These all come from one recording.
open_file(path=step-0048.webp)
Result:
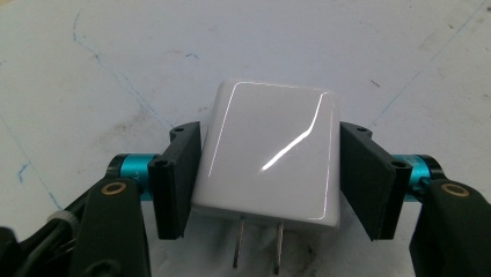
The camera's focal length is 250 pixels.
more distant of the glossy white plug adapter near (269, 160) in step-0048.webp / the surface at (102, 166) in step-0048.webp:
The surface at (102, 166) in step-0048.webp.
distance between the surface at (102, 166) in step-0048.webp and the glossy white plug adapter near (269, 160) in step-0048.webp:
3.2in.
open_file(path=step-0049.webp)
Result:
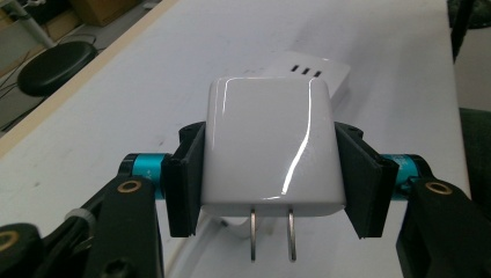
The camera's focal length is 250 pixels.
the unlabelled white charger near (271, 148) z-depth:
3.7in.
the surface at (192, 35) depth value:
17.6in.
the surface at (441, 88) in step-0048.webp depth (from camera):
5.0in.
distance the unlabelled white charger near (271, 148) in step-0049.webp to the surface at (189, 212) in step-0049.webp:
1.4in.
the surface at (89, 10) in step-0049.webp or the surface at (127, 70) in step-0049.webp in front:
The surface at (127, 70) in step-0049.webp.
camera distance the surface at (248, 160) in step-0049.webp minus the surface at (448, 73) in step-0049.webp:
-7.8in.
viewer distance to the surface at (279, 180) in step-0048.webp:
3.0in.
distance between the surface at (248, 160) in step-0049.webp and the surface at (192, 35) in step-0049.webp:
16.4in.
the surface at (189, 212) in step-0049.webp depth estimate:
3.1in.
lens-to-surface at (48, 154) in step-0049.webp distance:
12.5in.
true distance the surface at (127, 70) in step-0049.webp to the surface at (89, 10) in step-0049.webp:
89.5in.
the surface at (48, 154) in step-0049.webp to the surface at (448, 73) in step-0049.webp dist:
19.6in.
